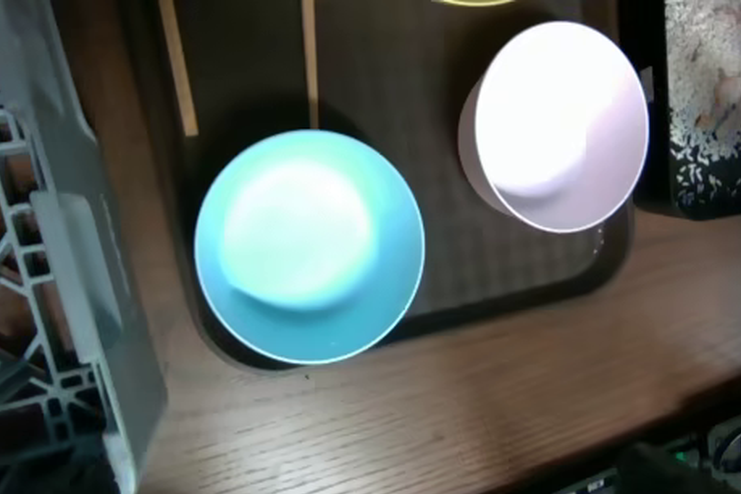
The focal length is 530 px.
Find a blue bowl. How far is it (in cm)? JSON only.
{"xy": [309, 226], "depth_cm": 31.0}
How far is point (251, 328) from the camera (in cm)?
28.2
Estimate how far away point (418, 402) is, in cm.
34.8
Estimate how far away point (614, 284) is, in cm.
38.1
